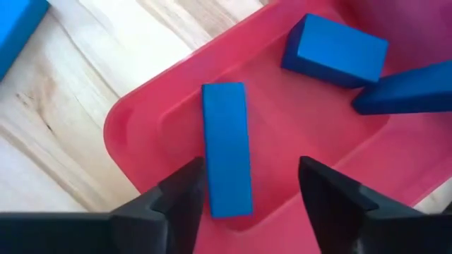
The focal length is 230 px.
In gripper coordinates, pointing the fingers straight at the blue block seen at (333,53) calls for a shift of 57 millimeters right and 49 millimeters up.
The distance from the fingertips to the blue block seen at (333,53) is 95 millimeters.
